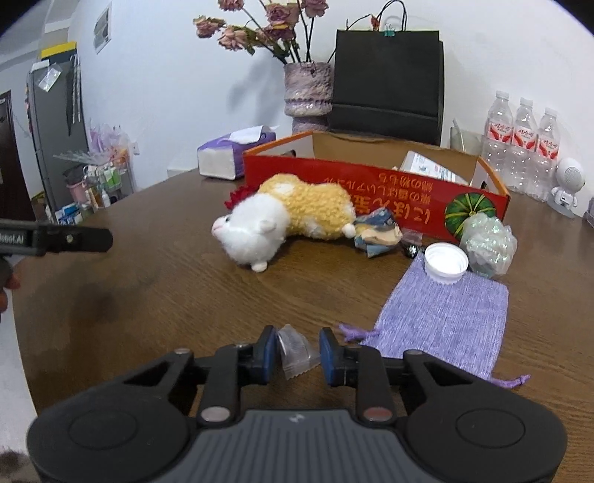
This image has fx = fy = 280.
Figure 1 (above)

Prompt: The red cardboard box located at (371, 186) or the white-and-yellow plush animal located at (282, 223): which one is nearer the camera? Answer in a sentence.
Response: In the depth comparison of the red cardboard box located at (371, 186) and the white-and-yellow plush animal located at (282, 223), the closer one is the white-and-yellow plush animal.

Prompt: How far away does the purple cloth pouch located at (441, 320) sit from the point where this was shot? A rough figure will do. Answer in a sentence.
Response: Seen from the camera, the purple cloth pouch located at (441, 320) lies at a depth of 7 in.

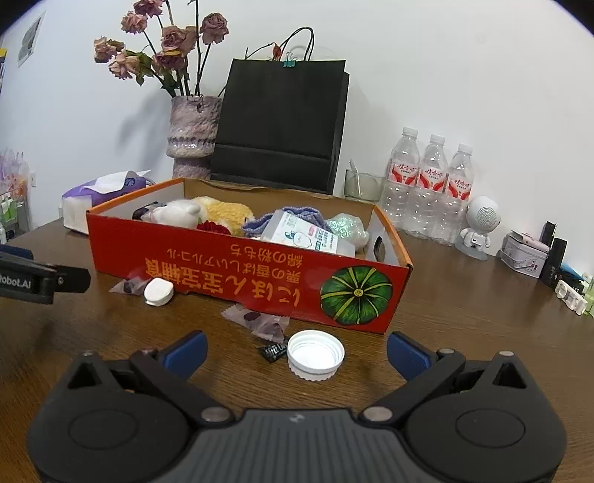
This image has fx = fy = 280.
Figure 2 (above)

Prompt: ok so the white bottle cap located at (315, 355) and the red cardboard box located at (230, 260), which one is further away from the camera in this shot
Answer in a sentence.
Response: In this photo, of the white bottle cap located at (315, 355) and the red cardboard box located at (230, 260), the more distant one is the red cardboard box.

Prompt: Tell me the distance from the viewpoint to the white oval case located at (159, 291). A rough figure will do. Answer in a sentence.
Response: In camera coordinates, the white oval case located at (159, 291) has a depth of 9 in.

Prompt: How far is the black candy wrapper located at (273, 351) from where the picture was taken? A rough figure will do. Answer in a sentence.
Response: The range from the camera to the black candy wrapper located at (273, 351) is 8 in.

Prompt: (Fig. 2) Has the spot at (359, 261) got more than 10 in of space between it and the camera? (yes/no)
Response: No.

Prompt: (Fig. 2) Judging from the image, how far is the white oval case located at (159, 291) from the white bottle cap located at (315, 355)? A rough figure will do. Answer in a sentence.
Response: The actual distance between the white oval case located at (159, 291) and the white bottle cap located at (315, 355) is close to 6 in.

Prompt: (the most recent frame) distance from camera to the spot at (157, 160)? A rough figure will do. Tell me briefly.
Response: The scene depth at the spot at (157, 160) is 28 in.

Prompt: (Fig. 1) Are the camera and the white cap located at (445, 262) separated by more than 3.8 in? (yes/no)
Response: Yes.

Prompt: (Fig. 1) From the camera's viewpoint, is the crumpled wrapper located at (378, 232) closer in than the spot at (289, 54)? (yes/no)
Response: Yes.

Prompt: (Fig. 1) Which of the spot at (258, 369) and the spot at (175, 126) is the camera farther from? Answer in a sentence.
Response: As for the spot at (258, 369) and the spot at (175, 126), the farther away is the spot at (175, 126).

